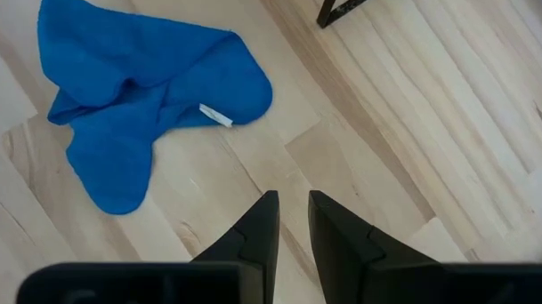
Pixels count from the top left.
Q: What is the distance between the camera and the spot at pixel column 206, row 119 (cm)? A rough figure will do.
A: Looks like 29 cm.
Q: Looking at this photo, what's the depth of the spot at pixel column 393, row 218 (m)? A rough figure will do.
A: Around 0.30 m.
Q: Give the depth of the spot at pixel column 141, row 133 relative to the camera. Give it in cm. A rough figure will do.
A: The depth is 27 cm.
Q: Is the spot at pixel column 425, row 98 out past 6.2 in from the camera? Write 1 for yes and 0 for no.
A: 1
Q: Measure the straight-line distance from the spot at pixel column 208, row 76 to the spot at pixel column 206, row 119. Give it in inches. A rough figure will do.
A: My estimate is 2 in.
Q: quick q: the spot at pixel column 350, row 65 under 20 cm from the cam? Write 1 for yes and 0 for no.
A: 0
